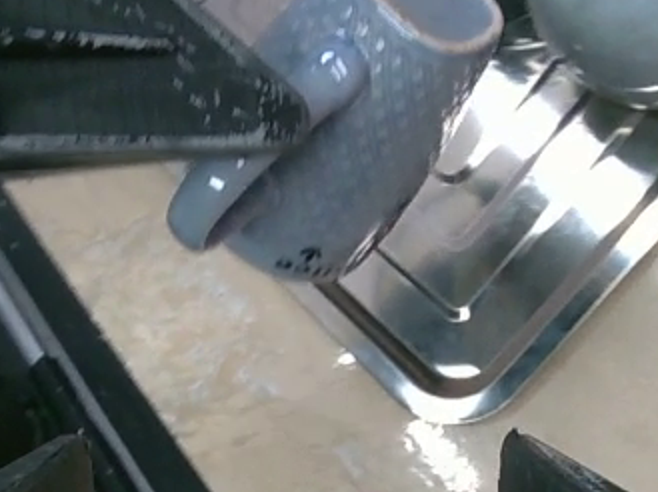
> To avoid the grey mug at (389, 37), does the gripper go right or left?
left
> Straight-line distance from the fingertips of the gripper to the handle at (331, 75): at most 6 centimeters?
no
